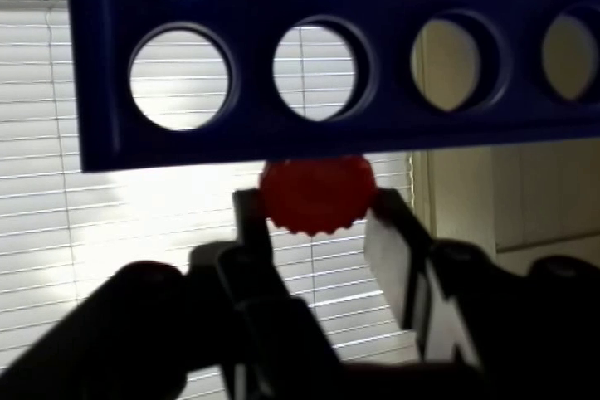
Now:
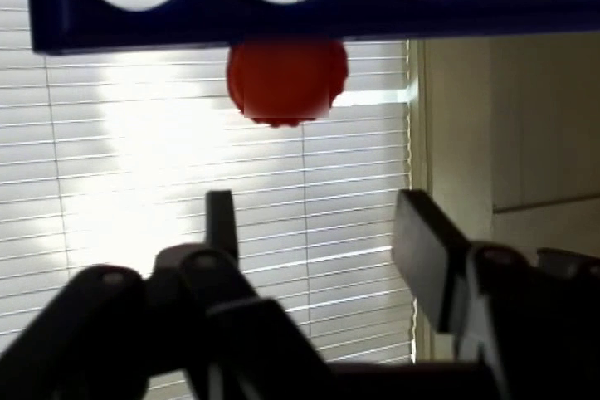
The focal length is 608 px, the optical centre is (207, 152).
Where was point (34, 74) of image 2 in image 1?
[48, 125]
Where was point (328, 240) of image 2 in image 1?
[334, 283]
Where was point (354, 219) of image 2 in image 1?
[359, 261]
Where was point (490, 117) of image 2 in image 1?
[492, 158]
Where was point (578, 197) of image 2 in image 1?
[580, 236]
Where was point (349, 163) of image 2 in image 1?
hidden
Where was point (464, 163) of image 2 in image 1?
[467, 204]
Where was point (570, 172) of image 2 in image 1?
[572, 210]
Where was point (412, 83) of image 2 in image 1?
hidden
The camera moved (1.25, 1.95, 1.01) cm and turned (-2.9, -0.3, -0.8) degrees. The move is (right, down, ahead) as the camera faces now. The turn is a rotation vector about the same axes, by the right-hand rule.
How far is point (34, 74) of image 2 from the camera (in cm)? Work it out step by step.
Match in image 1: (48, 125)
Lens distortion: small
Corrected for the turn = (48, 125) rotated by (2.9, 0.3, 0.8) degrees = (51, 92)
Disparity in y = 92 - 74 = 18 px
Pixels from centre = 92 - 152 = -60 px
Depth = (focal length * move down - pixels from centre * move ahead) / disparity = (608 * 1.95 - (-60) * 1.01) / 18 = (1185.6 - (-60.6)) / 18 = 1246.2 / 18 = 69.2 cm
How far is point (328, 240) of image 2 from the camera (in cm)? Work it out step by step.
Match in image 1: (334, 283)
Lens distortion: small
Corrected for the turn = (334, 283) rotated by (2.9, 0.3, 0.8) degrees = (334, 253)
Disparity in y = 253 - 240 = 13 px
Pixels from centre = 253 - 152 = 101 px
Depth = (focal length * move down - pixels from centre * move ahead) / disparity = (608 * 1.95 - 101 * 1.01) / 13 = (1185.6 - 102.01) / 13 = 1083.59 / 13 = 83.4 cm
